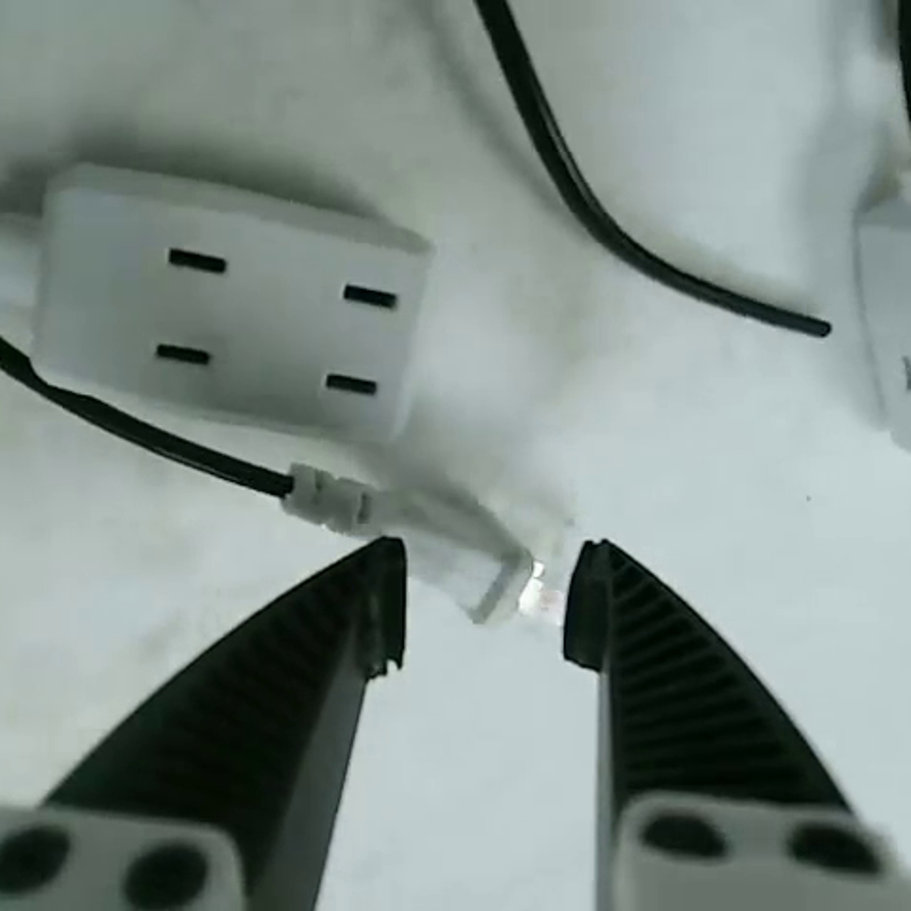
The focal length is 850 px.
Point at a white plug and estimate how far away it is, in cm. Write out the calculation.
Position in the image: (211, 302)
Endpoints: (183, 408), (221, 187)
Apparent size = √((221 - 183)² + (408 - 187)²) = 224 px
Physical size ≈ 3.1 cm
Depth = focal length × physical size / apparent size = 850 × 3.1 / 224 = 11.8 cm
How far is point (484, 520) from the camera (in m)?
0.16
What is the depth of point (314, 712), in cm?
9.7
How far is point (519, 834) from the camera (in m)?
0.20
